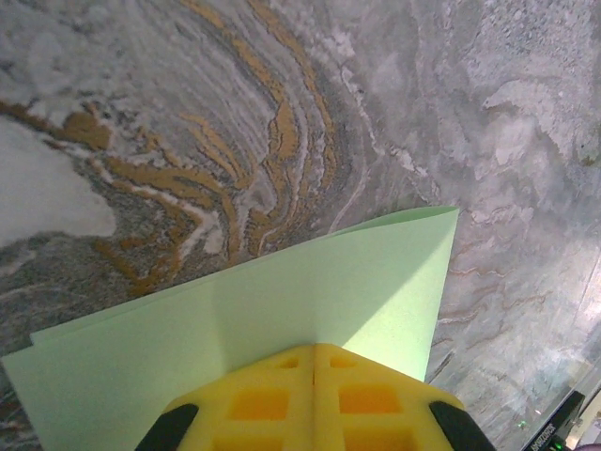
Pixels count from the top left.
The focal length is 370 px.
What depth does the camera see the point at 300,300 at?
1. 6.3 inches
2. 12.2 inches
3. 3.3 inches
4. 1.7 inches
3

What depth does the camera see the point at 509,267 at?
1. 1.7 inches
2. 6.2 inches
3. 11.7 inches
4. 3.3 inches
2

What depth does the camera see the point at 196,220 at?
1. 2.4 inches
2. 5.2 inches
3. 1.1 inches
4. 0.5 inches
1

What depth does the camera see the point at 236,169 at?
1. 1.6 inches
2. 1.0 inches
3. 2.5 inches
3

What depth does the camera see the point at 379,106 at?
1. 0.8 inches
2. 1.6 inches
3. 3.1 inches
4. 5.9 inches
3

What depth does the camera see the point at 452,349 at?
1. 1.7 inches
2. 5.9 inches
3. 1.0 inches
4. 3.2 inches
2

